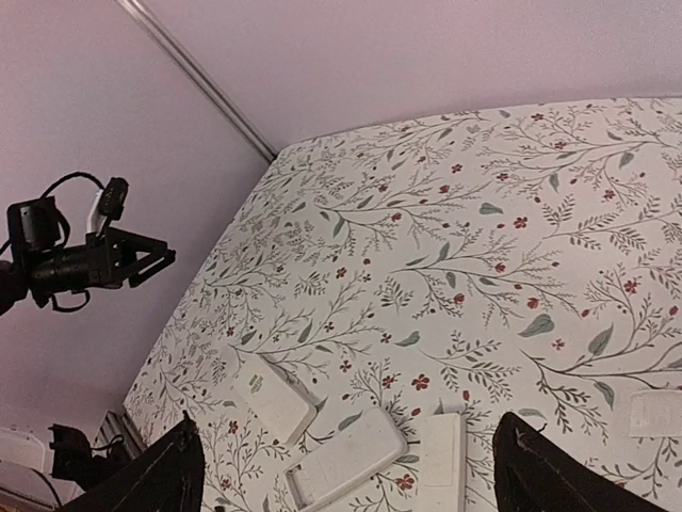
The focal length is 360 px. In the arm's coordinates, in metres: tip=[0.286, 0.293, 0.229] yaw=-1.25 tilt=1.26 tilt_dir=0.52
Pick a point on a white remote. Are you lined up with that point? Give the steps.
White remote: pixel (373, 443)
Where the gripper would land if it went straight down: (500, 483)
Error right in the image ≈ -0.102 m
Error up in the image ≈ 0.056 m
Image right, in the arm's axes = (cos(yaw), sin(yaw)) = (cos(-1.25), sin(-1.25)) = (0.315, -0.949)
Image up, in the arm's axes = (-sin(yaw), cos(yaw)) = (0.949, 0.315)
Move = error right × image right + error up × image up = -0.102 × (0.315, -0.949) + 0.056 × (0.949, 0.315) = (0.021, 0.114) m
New position = tip + move = (0.286, 0.293) + (0.021, 0.114) = (0.307, 0.407) m
Length of the move = √(0.021² + 0.114²) = 0.116 m
Lined up (within 0.02 m)? 0.116 ≥ 0.02, so no
